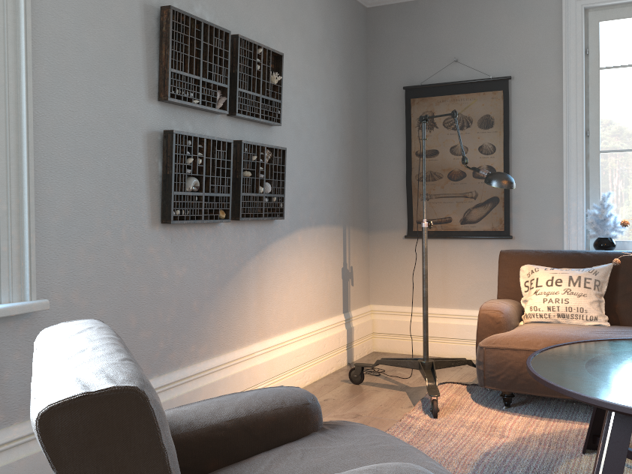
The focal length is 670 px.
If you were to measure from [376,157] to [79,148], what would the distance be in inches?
115

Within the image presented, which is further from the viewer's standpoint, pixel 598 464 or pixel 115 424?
pixel 598 464

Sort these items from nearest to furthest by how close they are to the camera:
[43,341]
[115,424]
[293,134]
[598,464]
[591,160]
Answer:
[115,424]
[43,341]
[598,464]
[293,134]
[591,160]

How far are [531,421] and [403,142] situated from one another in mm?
2386

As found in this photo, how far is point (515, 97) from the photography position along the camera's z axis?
15.2ft

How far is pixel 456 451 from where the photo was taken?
9.43 feet

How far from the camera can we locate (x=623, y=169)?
4.38 metres

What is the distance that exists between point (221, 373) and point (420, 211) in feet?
7.21

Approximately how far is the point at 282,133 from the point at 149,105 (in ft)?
3.83

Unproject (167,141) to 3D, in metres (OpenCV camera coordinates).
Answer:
(-0.66, -0.42, 2.93)

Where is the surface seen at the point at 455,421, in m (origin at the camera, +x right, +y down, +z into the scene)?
(0.69, 0.91, 3.31)

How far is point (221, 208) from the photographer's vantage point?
129 inches

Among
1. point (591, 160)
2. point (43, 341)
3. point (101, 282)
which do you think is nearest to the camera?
point (43, 341)

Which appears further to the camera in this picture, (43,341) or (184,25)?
(184,25)

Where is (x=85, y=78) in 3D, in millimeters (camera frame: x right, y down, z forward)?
(-888, -611, 2564)

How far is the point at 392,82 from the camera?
5027 mm

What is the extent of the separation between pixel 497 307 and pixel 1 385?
8.15ft

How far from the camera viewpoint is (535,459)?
9.11ft

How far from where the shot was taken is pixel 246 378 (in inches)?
139

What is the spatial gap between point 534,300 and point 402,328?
1.40 metres

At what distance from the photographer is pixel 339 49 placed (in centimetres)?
465

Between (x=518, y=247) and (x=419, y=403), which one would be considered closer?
(x=419, y=403)

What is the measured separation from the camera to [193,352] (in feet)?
10.4
